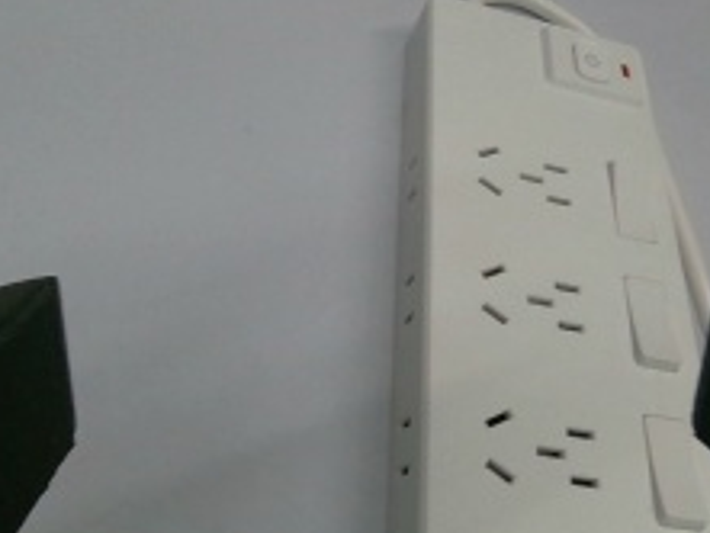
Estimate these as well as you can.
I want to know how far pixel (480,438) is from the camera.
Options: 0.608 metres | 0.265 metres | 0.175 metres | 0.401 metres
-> 0.175 metres
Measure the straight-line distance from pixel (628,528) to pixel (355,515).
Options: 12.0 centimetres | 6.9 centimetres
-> 6.9 centimetres
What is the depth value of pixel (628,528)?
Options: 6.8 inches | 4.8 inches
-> 6.8 inches
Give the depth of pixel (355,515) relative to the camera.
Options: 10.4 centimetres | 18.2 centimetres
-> 18.2 centimetres
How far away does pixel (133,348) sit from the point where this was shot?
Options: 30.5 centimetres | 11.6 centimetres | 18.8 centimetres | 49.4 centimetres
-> 18.8 centimetres
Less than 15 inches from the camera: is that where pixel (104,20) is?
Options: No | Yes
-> Yes
